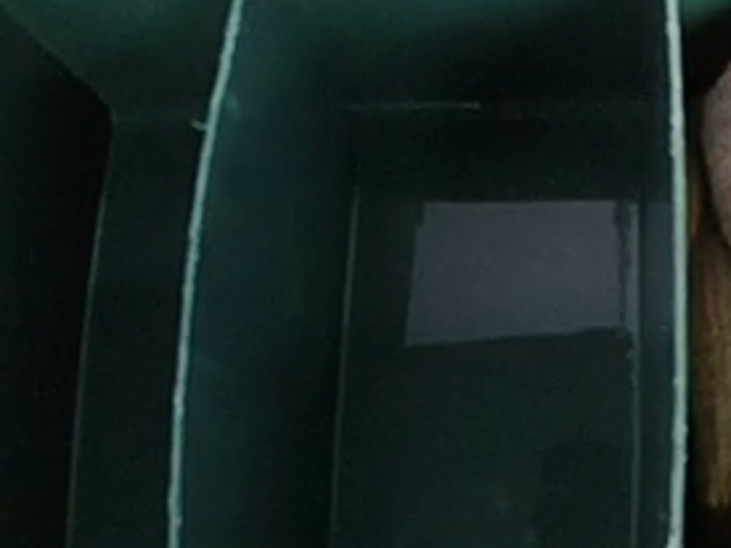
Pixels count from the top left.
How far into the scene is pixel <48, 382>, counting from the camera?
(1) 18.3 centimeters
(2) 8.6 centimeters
1
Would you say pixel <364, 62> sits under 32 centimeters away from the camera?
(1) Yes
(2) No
1
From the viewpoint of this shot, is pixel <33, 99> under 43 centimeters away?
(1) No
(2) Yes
2
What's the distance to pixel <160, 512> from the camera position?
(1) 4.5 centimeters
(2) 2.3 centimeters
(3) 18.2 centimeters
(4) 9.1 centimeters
3
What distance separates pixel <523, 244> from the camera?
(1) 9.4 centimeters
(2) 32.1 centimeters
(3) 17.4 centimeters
3
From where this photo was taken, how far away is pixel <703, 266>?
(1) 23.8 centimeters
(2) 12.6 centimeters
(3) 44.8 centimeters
2
